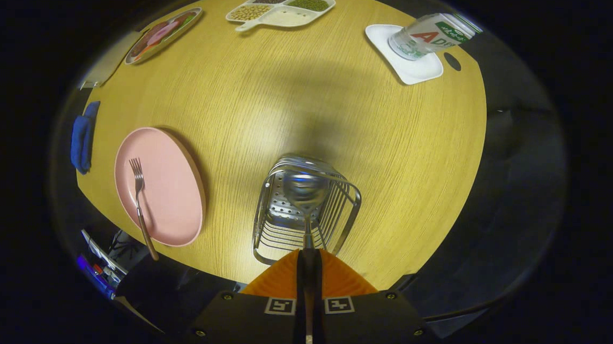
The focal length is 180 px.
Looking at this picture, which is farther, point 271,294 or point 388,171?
point 388,171

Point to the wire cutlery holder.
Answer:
[285, 224]

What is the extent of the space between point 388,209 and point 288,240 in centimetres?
16.6

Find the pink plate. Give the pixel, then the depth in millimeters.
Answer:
[172,197], 217 millimeters

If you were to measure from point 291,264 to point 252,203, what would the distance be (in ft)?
0.479

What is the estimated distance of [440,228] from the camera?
0.858ft

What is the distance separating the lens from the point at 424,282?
10.61 inches

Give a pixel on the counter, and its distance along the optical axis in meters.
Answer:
(296, 101), 0.207 meters

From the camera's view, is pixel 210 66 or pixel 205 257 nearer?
pixel 210 66

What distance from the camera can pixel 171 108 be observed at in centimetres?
19.6

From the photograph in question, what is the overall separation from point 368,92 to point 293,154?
14.4cm

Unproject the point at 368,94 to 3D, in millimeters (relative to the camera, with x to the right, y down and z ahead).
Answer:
(84, -123, 208)

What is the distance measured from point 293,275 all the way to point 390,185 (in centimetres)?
20.5

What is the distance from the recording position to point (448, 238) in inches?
10.42

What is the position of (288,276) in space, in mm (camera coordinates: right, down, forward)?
(-12, 75, 90)

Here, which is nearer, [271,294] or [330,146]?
[271,294]

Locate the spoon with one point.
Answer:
[306,195]

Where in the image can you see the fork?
(139, 197)

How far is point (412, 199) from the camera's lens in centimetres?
24.7

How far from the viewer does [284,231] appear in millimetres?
248

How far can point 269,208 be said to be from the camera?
0.744 feet

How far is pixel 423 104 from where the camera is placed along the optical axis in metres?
0.212
